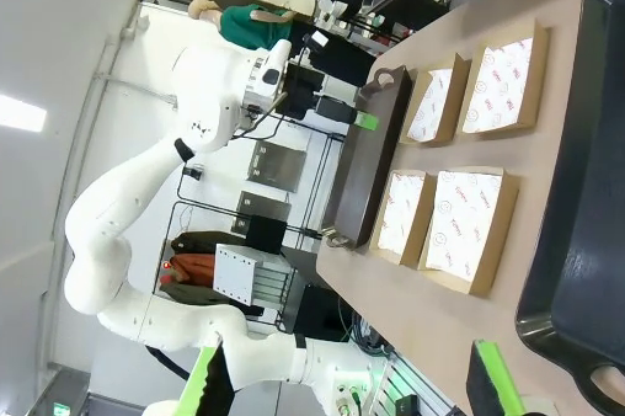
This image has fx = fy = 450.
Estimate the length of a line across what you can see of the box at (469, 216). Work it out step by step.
Actual span ≈ 15.3 cm
Endpoints: (453, 289), (481, 167)
Span in the image = √((481 - 453)² + (289 - 167)²) = 125 px
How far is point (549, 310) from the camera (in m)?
0.375
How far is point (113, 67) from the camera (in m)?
3.759
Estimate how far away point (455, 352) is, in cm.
50.8
